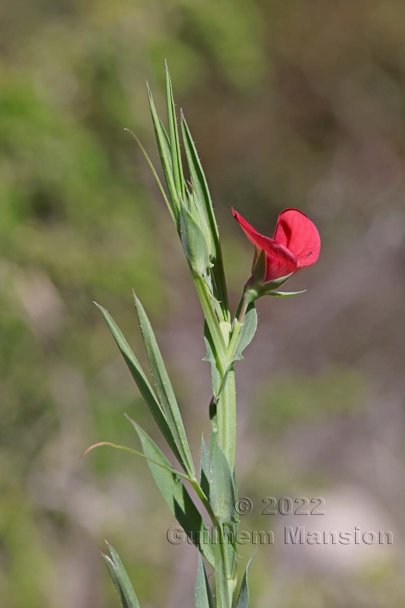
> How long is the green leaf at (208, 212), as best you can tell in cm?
about 3.5 centimeters
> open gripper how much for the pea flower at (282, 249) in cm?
about 1.4 centimeters
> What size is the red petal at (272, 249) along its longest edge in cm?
about 1.4 centimeters
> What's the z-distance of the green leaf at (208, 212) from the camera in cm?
about 13.2 centimeters
